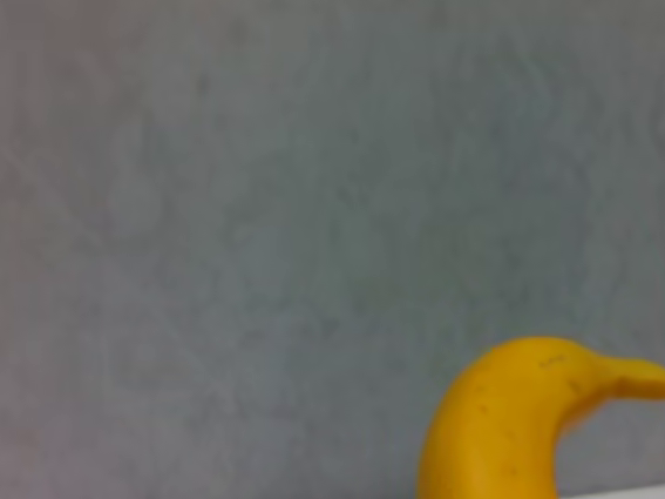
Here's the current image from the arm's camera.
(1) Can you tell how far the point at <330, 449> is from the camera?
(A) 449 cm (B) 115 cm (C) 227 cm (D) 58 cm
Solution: (D) 58 cm
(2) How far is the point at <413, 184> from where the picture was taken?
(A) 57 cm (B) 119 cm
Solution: (A) 57 cm
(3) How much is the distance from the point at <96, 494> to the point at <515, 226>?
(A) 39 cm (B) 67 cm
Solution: (A) 39 cm
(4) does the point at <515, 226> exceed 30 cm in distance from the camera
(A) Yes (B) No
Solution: (A) Yes
